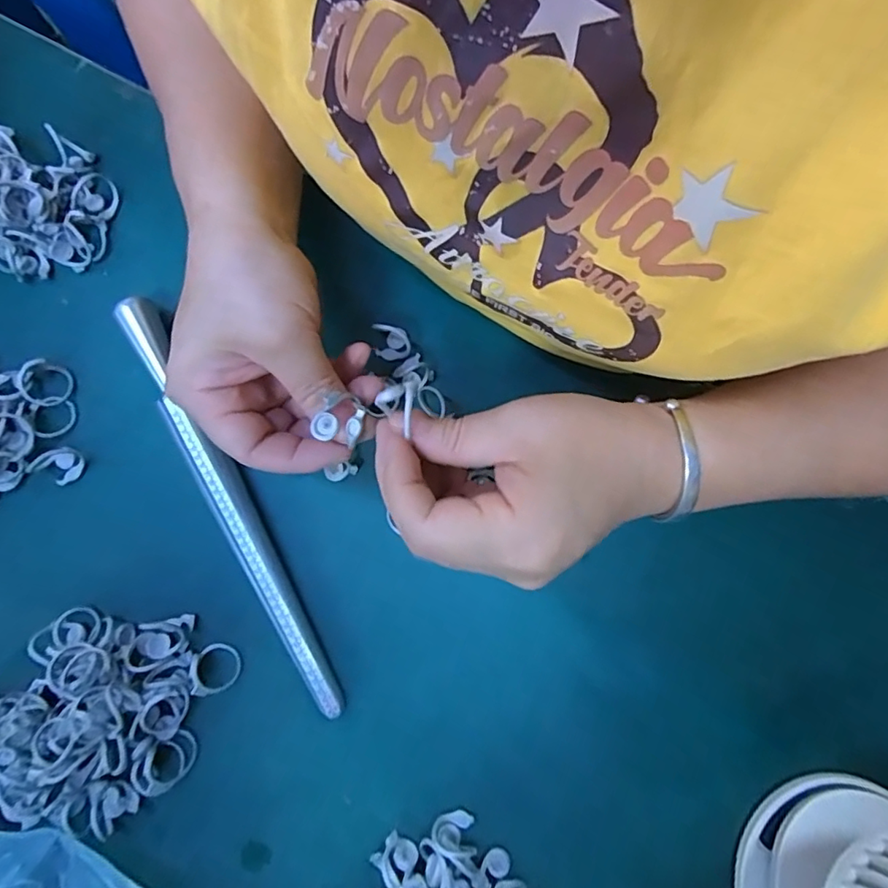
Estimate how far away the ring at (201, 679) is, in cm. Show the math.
Edges: (213, 643), (213, 695)
Physical size ≈ 2.7 cm
Size in pixels = 695 - 643 = 52 px
Focal length ≈ 540 px
Depth = focal length × physical size / size in pixels = 540 × 2.7 / 52 = 28.0 cm
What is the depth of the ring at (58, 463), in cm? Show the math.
Edges: (27, 467), (86, 467)
Physical size ≈ 3.2 cm
Size in pixels = 86 - 27 = 59 px
Depth = focal length × physical size / size in pixels = 540 × 3.2 / 59 = 29.3 cm
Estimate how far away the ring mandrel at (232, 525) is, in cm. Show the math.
Edges: (128, 297), (337, 718)
Physical size ≈ 24.6 cm
Size in pixels = √((337 - 128)² + (718 - 297)²) = 470 px
Depth = focal length × physical size / size in pixels = 540 × 24.6 / 470 = 28.3 cm
